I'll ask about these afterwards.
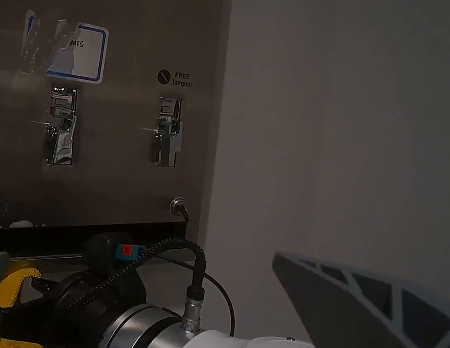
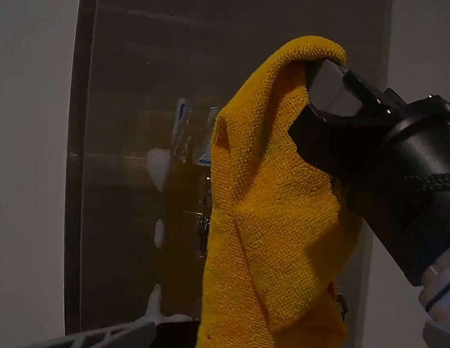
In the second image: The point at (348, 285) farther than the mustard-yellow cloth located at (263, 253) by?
27.5 centimeters
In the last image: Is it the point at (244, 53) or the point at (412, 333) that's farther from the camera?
the point at (412, 333)
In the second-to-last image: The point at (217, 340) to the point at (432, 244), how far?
43.3 centimeters
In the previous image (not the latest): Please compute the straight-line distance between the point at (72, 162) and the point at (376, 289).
35.2 centimeters
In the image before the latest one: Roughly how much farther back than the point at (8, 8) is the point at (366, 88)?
31.6 centimeters
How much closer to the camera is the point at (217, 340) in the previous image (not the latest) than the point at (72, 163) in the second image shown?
13.3 centimeters
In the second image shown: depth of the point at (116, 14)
38.3 centimeters
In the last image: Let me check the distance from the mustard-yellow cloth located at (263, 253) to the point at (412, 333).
44.9 centimeters
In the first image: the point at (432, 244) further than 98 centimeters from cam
no
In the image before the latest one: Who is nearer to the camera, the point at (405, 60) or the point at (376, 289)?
the point at (376, 289)
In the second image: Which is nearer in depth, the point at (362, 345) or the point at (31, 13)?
the point at (31, 13)
